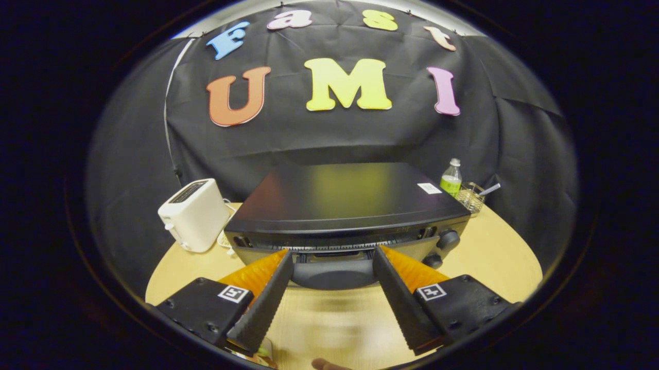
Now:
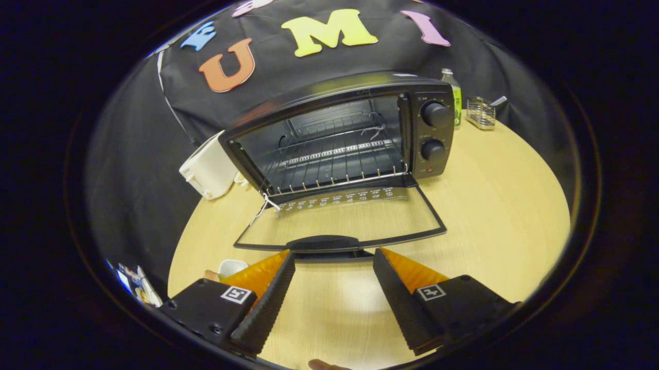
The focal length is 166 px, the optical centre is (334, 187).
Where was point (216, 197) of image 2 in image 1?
[195, 251]
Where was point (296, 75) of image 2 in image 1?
[300, 132]
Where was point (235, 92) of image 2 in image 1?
[232, 130]
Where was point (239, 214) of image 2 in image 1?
hidden
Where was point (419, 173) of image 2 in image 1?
hidden
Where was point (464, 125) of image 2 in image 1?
hidden
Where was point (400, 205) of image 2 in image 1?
hidden
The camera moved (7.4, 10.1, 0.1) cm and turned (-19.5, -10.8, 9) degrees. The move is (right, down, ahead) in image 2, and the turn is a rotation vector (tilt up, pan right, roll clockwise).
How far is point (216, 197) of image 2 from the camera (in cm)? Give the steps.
In image 1: (195, 251)
Lens distortion: too large to triangulate
Estimated depth ≈ 41.8 cm
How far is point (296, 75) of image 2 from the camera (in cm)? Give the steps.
In image 1: (300, 132)
Lens distortion: too large to triangulate
Estimated depth ≈ 49.7 cm
